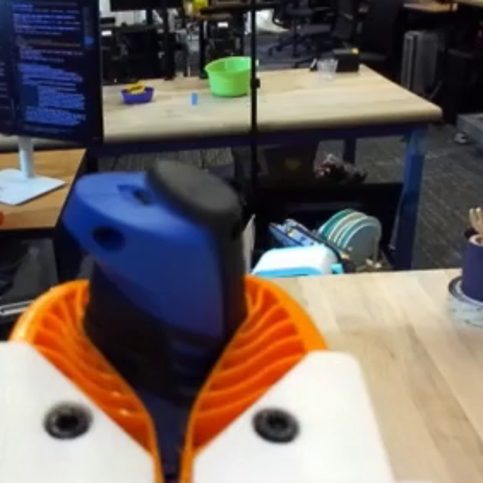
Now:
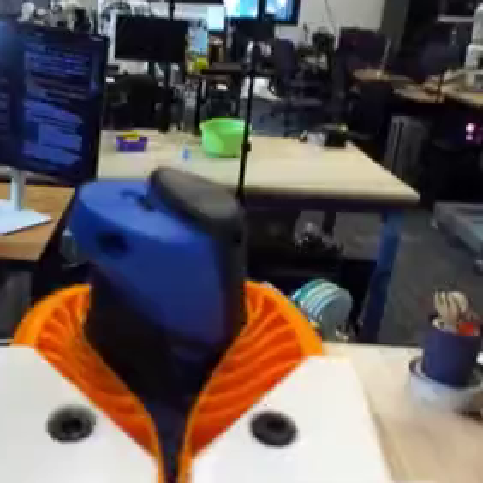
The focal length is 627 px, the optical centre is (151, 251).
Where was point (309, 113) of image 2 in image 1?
[317, 40]
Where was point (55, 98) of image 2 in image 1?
[51, 58]
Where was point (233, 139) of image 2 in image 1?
[241, 78]
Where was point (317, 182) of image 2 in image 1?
[333, 111]
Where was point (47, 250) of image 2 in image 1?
[63, 215]
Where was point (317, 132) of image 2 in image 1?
[328, 59]
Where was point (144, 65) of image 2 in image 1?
[142, 14]
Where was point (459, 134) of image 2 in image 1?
[477, 41]
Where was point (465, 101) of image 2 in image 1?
[481, 6]
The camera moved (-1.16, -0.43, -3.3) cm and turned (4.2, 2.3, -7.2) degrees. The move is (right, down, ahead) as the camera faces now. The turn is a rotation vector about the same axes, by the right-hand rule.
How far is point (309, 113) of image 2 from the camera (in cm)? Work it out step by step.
Same point in image 1: (317, 40)
Lens distortion: small
Without the rotation = (317, 40) rotated by (-4.2, -2.3, 7.2) degrees = (309, 112)
Disparity in y = 112 − 113 = -1 px, too small to triangulate
Depth by eye ≈ 515.4 cm
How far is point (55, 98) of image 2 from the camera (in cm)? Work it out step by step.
Same point in image 1: (51, 58)
Lens distortion: small
Without the rotation = (51, 58) rotated by (-4.2, -2.3, 7.2) degrees = (49, 94)
Disparity in x = 49 − 55 = -6 px, too small to triangulate
Depth by eye ≈ 152.9 cm
